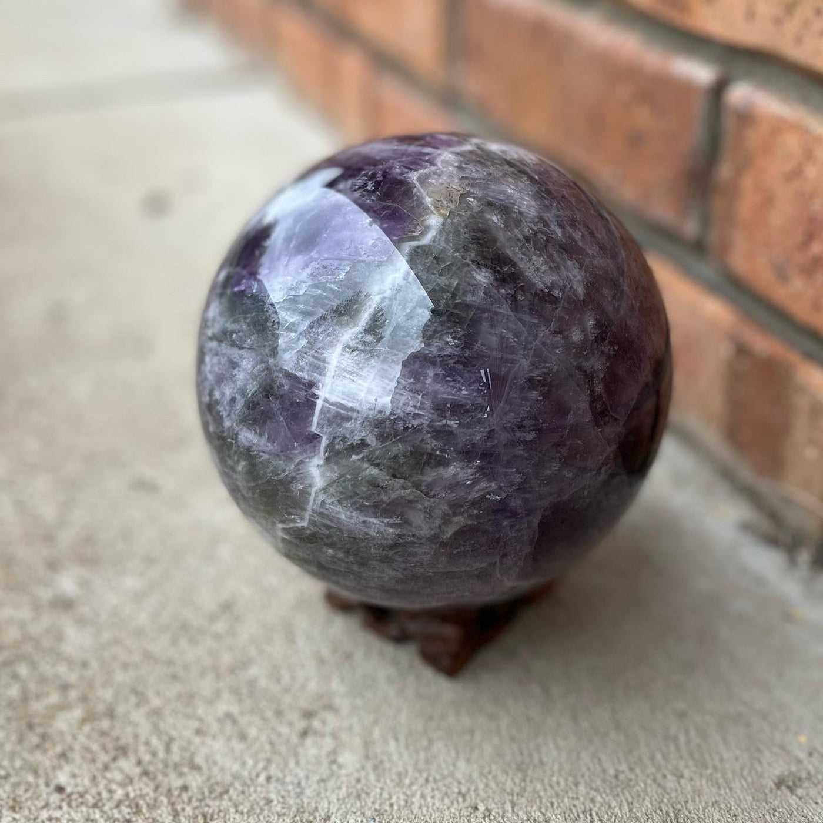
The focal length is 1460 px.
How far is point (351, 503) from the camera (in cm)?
50.1
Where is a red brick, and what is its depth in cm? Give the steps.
Position in the image: (407, 109)
Endpoints: (374, 97), (459, 129)
Span in the image = sqrt((459 - 374)^2 + (129 - 97)^2) = 91 px
Actual span ≈ 5.9 cm
Distance = focal length * actual span / span in the image = 1460 * 5.9 / 91 = 94.7 cm
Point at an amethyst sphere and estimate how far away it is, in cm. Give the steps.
Position in the image: (434, 370)
Endpoints: (316, 574), (549, 163)
Span in the image = sqrt((549 - 316)^2 + (574 - 163)^2) = 472 px
Actual span ≈ 16.4 cm
Distance = focal length * actual span / span in the image = 1460 * 16.4 / 472 = 50.7 cm
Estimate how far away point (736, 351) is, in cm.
65.6
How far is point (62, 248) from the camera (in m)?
0.92
